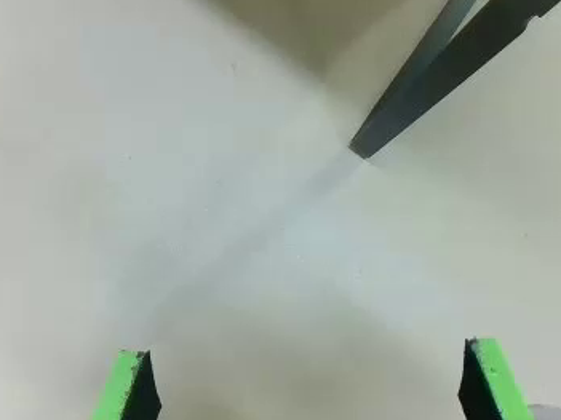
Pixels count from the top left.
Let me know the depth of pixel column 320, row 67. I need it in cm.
27 cm
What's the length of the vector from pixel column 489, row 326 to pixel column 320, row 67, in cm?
14 cm
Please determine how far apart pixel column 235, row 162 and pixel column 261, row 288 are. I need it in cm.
6 cm
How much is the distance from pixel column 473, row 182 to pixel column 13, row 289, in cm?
22 cm
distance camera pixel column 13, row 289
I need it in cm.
25 cm
